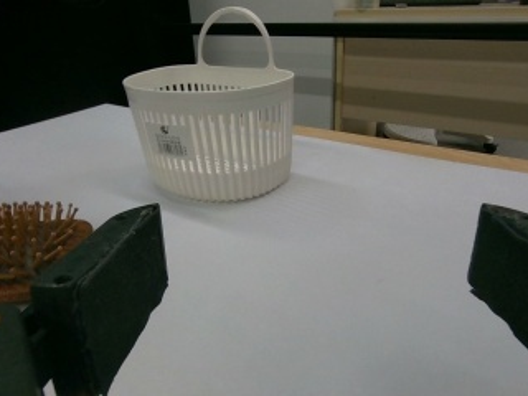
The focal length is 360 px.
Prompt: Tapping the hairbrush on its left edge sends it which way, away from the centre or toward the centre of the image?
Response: toward the centre

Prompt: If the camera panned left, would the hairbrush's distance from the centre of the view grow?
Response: no

